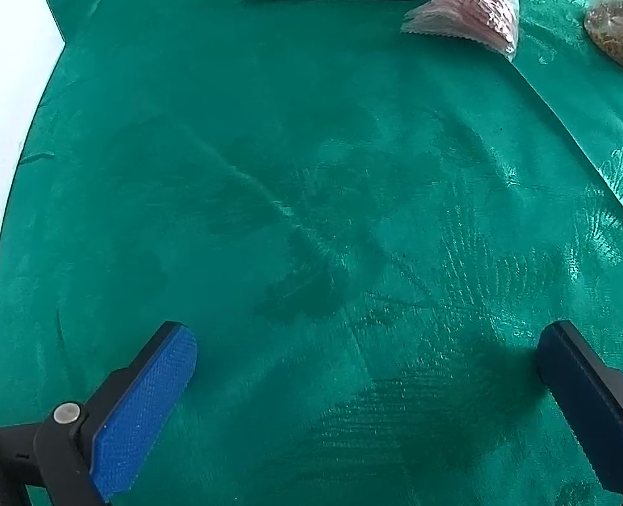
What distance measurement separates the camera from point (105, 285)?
0.13 metres

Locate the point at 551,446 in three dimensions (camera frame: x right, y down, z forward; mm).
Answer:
(65, 58, 90)

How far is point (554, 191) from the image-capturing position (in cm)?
12.9

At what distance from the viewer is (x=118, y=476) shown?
0.07 m

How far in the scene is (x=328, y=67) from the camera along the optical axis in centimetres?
17.5

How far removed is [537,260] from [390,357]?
0.06 meters

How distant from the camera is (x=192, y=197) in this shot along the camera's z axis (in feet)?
0.48

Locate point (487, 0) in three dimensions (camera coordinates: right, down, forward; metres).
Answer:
(0.080, -0.118, 0.149)

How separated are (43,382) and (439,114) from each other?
18.5 cm

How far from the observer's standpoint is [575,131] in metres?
0.14

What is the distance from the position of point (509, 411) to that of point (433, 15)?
173 millimetres

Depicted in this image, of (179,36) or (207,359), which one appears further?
(179,36)

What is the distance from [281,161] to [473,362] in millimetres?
98

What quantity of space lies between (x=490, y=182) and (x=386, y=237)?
45 mm

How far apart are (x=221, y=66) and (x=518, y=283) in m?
0.17

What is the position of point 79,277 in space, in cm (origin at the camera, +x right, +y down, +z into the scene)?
(-8.8, 1.1, 13.5)

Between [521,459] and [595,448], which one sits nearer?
[595,448]

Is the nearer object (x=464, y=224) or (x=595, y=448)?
(x=595, y=448)

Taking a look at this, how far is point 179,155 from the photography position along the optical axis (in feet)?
0.52

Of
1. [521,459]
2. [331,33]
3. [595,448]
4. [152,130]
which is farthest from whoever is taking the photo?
[331,33]

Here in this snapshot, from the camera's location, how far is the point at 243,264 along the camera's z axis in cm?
13.0

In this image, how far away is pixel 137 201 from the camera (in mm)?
149

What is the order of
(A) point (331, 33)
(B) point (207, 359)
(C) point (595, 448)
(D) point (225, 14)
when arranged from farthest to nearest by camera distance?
1. (D) point (225, 14)
2. (A) point (331, 33)
3. (B) point (207, 359)
4. (C) point (595, 448)
